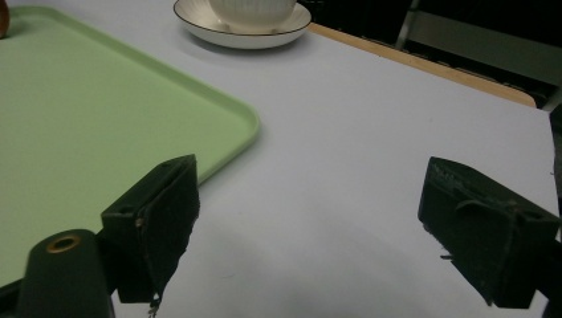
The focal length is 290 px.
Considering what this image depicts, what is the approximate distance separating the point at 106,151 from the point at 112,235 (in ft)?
0.590

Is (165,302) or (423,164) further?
(423,164)

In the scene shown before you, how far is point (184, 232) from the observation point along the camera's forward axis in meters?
0.081

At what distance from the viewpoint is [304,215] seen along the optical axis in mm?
191

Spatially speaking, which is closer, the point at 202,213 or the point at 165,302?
the point at 165,302

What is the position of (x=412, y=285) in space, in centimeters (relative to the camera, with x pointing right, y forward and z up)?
(7.5, 16.3, -7.2)

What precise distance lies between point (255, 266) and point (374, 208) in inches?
3.63

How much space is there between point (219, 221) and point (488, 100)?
333 millimetres

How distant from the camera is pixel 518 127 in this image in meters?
0.293

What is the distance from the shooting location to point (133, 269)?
0.063m

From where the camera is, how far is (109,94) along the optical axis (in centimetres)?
26.5

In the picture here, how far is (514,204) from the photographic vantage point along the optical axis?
64 millimetres

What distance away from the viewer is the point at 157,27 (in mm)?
396

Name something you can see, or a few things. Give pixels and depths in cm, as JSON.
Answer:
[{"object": "pale blue mat", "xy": [371, 133], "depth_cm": 26.4}]

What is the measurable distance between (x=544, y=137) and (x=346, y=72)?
0.689ft

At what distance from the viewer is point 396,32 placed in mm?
1723

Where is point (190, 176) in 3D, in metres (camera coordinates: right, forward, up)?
(-0.026, 0.084, -0.005)
